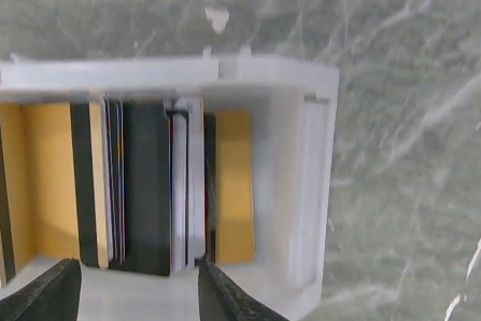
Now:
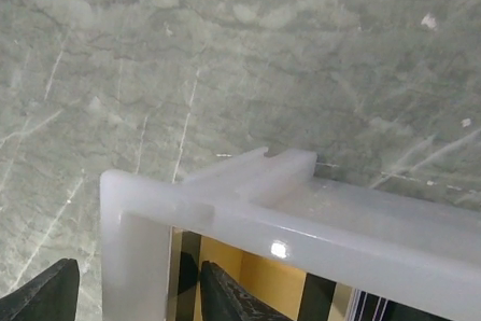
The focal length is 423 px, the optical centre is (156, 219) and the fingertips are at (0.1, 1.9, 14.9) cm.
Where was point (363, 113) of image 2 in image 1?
[81, 49]
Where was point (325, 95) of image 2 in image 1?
[56, 40]
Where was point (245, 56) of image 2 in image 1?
out of view
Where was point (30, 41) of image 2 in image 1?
out of view
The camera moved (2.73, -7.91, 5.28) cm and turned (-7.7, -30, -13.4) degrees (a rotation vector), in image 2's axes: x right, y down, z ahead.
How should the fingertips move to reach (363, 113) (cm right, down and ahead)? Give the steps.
In image 1: (81, 49)
Lens distortion: small
With the camera's turn undone = (81, 49) rotated by (7.7, 30, 13.4) degrees = (368, -25)
Disparity in y = -25 - 113 = -138 px
Pixels from centre = -25 - 219 = -244 px
Depth = (focal length · move down - pixels from centre · move ahead) / disparity = (423 · (-7.91) - (-244) · 5.28) / (-138) = (-3345.93 - (-1288.32)) / (-138) = -2057.61 / (-138) = 14.9 cm
Right of the camera = (x - centre x) · depth / focal length = (363 - 156) · 14.9 / 423 = 7.3 cm
Down from the camera = (y - centre y) · depth / focal length = (113 - 219) · 14.9 / 423 = -3.7 cm
Offset = (right, down, depth) - fingertips = (7.3, -3.7, 14.9) - (0.1, 1.9, 14.9) = (7.2, -5.6, 0.0) cm
Between the fingers? no
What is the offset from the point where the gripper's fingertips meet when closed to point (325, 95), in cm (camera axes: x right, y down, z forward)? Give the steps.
In image 1: (56, 40)
Lens distortion: small
With the camera's turn undone = (56, 40) rotated by (7.7, 30, 13.4) degrees = (341, -35)
Disparity in y = -35 - 95 = -130 px
Pixels from centre = -35 - 219 = -254 px
Depth = (focal length · move down - pixels from centre · move ahead) / disparity = (423 · (-7.91) - (-254) · 5.28) / (-130) = (-3345.93 - (-1341.12)) / (-130) = -2004.81 / (-130) = 15.4 cm
Right of the camera = (x - centre x) · depth / focal length = (325 - 156) · 15.4 / 423 = 6.2 cm
Down from the camera = (y - centre y) · depth / focal length = (95 - 219) · 15.4 / 423 = -4.5 cm
Offset = (right, down, depth) - fingertips = (6.2, -4.5, 15.4) - (0.1, 1.9, 14.9) = (6.1, -6.4, 0.5) cm
Between the fingers? no
